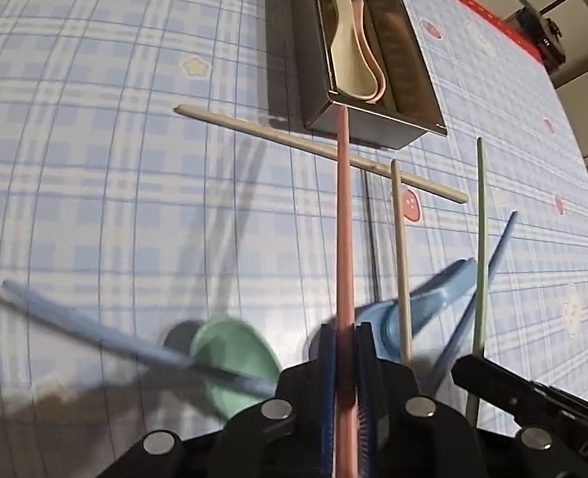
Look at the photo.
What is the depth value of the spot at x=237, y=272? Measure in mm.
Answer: 183 millimeters
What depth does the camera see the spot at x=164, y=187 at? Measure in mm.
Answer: 178 millimeters
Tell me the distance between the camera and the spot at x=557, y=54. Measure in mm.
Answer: 992 millimeters
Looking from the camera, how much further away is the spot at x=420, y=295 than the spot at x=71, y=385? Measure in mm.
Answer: 83 millimeters
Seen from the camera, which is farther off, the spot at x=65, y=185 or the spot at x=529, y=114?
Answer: The spot at x=529, y=114
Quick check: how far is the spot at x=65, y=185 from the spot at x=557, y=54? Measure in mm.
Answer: 1495 millimeters
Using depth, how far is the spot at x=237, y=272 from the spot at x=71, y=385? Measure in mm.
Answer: 97 millimeters
